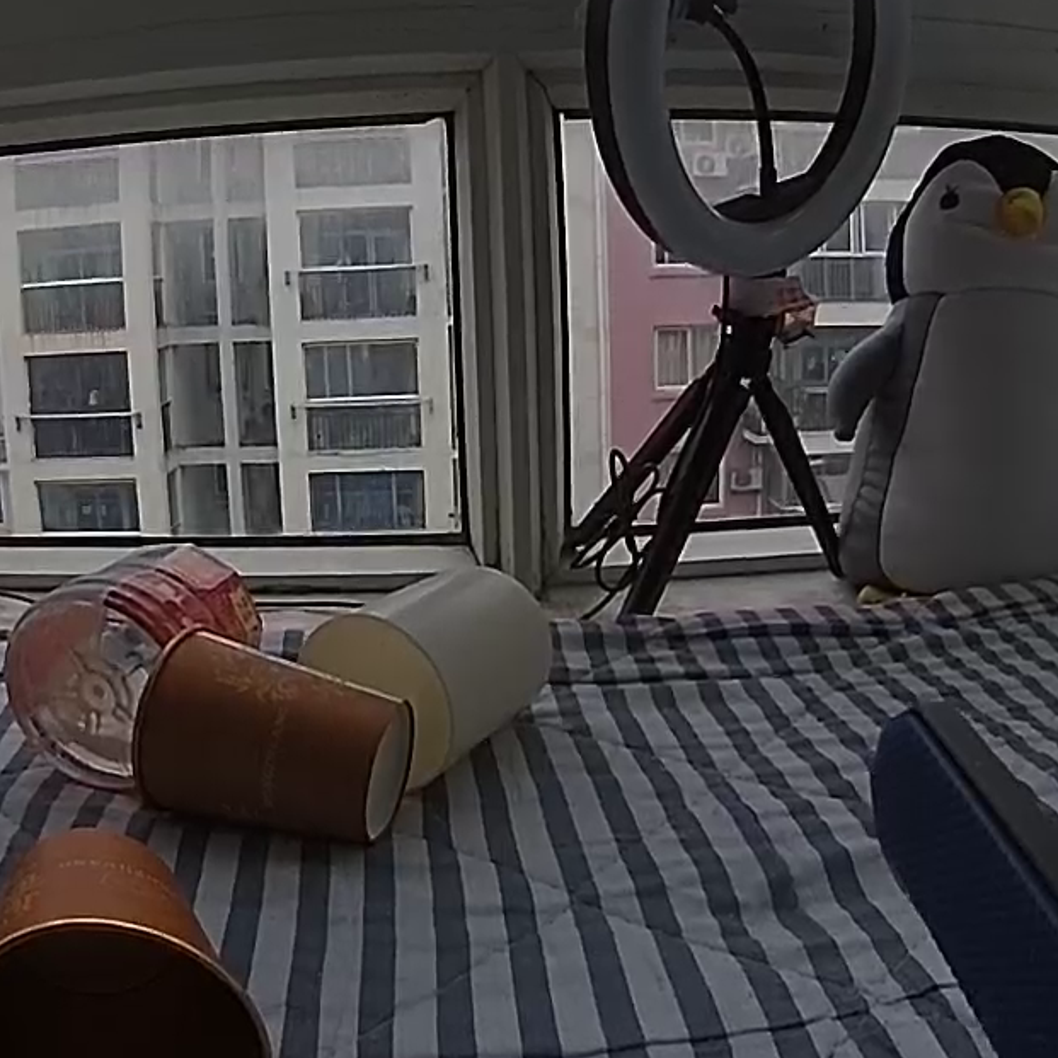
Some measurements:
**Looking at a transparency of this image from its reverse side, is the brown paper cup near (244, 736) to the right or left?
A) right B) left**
A) right

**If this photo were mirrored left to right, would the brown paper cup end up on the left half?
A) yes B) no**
B) no

